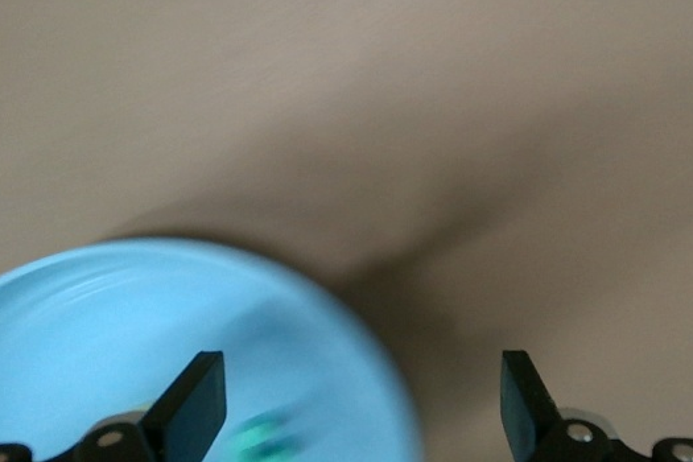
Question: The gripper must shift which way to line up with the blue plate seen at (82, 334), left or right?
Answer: left

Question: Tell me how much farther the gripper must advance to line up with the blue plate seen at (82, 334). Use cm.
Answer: 3.3 cm

